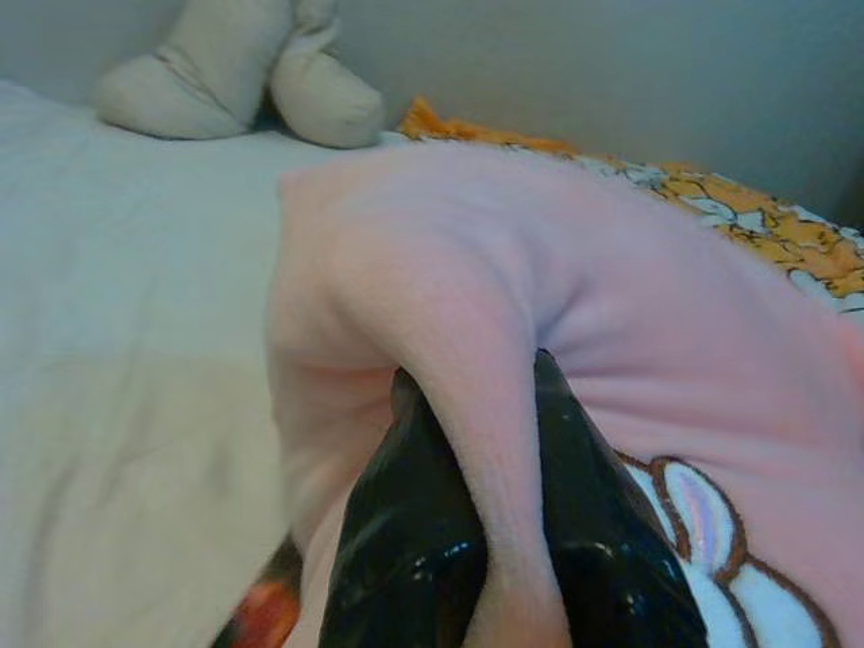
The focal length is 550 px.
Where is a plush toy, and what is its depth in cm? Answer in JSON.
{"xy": [196, 88], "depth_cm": 86.7}
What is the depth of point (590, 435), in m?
0.065
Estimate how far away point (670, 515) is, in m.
0.094
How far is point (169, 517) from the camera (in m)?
0.309
